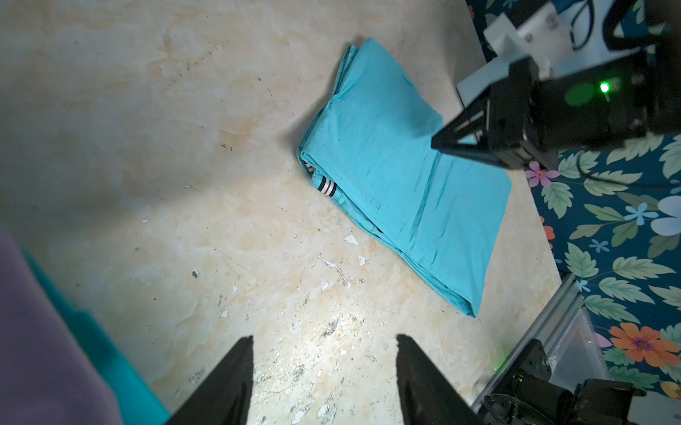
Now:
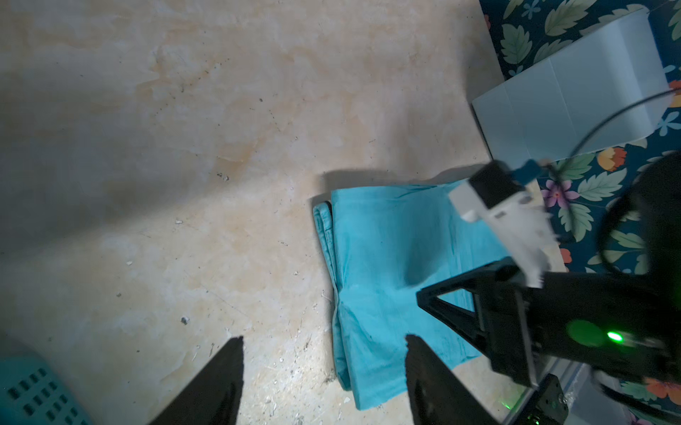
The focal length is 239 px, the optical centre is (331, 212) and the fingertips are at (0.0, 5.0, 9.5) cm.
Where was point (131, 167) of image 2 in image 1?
[144, 136]
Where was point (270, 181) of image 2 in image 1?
[270, 153]
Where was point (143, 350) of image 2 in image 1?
[159, 299]
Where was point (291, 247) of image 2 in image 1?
[290, 212]
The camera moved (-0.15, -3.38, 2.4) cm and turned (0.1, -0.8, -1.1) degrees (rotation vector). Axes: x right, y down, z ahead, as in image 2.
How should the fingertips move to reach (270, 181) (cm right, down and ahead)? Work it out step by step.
Match in image 1: (270, 153)
Lens distortion: small
Corrected for the turn = (270, 153) rotated by (-0.1, 0.8, 1.1) degrees = (275, 153)
Shift in y = 153 - 181 = -28 px
Pixels from centre = 153 - 212 = -59 px
Depth = (focal length * move down - pixels from centre * move ahead) / shift = (239 * (-3.38) - (-59) * 2.4) / (-28) = (-807.82 - (-141.6)) / (-28) = -666.22 / (-28) = 23.8 cm
Right of the camera ≈ -6.0 cm
Down from the camera ≈ -2.9 cm
Offset = (right, down, depth) - fingertips = (-6.0, -2.9, 23.8) - (0.0, 5.0, 9.5) = (-6.0, -7.9, 14.3) cm
Between the fingers? no
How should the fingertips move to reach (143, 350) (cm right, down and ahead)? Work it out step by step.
Match in image 1: (159, 299)
Lens distortion: small
Corrected for the turn = (159, 299) rotated by (-0.1, 0.8, 1.1) degrees = (162, 295)
Shift in y = 295 - 350 = -55 px
Pixels from centre = 295 - 212 = 83 px
Depth = (focal length * move down - pixels from centre * move ahead) / shift = (239 * (-3.38) - 83 * 2.4) / (-55) = (-807.82 - 199.2) / (-55) = -1007.02 / (-55) = 18.3 cm
Right of the camera ≈ -14.4 cm
Down from the camera ≈ 9.9 cm
Offset = (right, down, depth) - fingertips = (-14.4, 9.9, 18.3) - (0.0, 5.0, 9.5) = (-14.4, 4.9, 8.8) cm
Between the fingers? no
